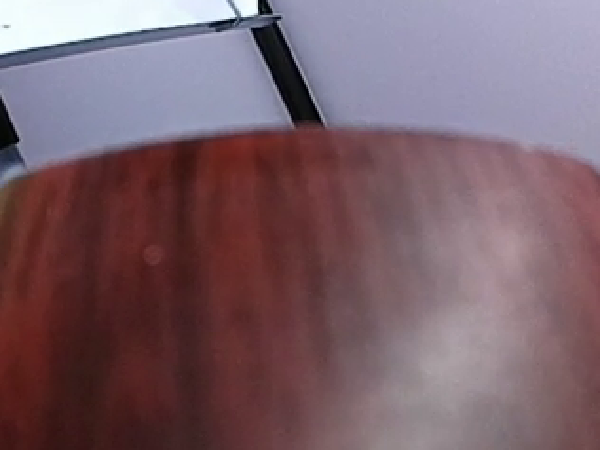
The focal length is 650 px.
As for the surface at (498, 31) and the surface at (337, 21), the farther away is the surface at (337, 21).
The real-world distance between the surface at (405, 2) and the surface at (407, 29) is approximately 0.035 m.
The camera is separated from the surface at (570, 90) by 0.712 m.
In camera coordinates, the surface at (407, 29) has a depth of 0.822 m.
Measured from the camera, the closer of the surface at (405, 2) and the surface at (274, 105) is the surface at (405, 2).
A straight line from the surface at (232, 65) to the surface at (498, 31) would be 0.378 m long.
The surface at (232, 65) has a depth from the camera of 0.914 m.
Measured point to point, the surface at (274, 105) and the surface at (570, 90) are 0.431 m apart.
